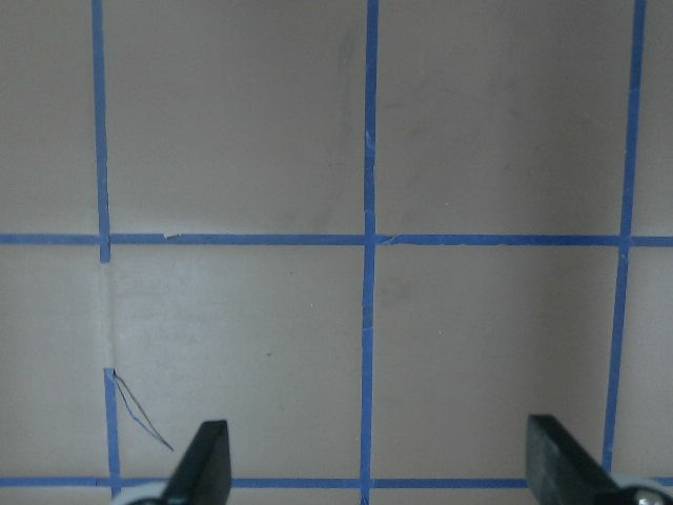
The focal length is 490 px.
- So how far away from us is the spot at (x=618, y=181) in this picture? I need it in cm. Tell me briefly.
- Looking through the camera, the spot at (x=618, y=181) is about 45.0 cm away.
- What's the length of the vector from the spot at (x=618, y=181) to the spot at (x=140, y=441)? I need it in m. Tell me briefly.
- The estimated distance from the spot at (x=140, y=441) to the spot at (x=618, y=181) is 0.516 m.
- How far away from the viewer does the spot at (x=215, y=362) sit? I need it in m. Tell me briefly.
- The camera sees the spot at (x=215, y=362) at a depth of 0.467 m.
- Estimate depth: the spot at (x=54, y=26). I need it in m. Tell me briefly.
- The spot at (x=54, y=26) lies at roughly 0.430 m from the camera.
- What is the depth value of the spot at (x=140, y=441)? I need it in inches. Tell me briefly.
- The z-distance from the camera to the spot at (x=140, y=441) is 18.7 in.
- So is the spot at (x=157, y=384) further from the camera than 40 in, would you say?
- No
